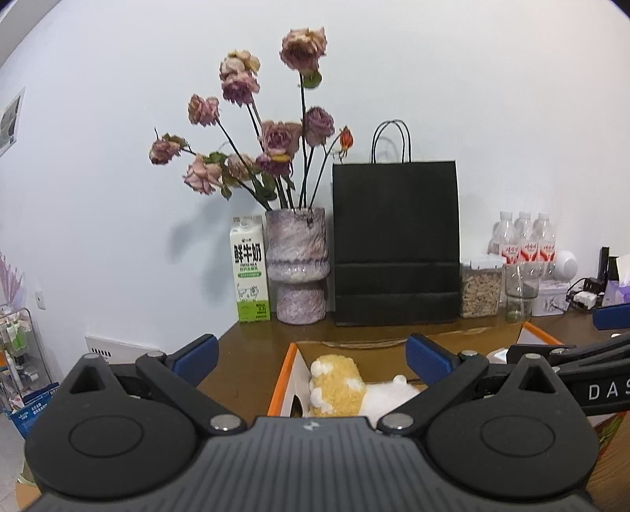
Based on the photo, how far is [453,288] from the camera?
1.807 feet

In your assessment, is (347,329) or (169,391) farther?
(347,329)

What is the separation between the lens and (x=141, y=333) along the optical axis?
847 millimetres

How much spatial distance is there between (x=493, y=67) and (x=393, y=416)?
864 millimetres

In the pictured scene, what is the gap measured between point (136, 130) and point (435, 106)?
858 millimetres

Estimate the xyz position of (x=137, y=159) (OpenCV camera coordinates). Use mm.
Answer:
(-537, -319, 745)

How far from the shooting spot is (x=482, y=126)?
581 millimetres

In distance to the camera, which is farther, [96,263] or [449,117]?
[96,263]

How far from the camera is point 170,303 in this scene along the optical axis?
802 millimetres

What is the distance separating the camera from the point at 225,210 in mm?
726

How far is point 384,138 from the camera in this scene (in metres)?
0.632

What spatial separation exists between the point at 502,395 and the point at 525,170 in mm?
764

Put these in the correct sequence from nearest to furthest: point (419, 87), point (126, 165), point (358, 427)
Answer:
point (358, 427)
point (419, 87)
point (126, 165)

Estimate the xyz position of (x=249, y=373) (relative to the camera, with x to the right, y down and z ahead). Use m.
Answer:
(-0.098, 0.169, 0.425)

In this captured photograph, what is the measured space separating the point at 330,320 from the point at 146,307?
1.956ft

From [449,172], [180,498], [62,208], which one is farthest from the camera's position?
[62,208]

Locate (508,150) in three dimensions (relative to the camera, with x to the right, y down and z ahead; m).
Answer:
(0.491, -0.283, 0.579)

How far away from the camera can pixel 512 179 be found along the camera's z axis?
59.1 cm

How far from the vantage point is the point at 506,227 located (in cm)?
58.7

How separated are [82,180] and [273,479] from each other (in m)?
1.168

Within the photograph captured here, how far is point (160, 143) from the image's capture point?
0.503 m

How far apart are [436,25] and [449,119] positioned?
296 mm

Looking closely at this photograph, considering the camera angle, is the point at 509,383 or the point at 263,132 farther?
the point at 263,132
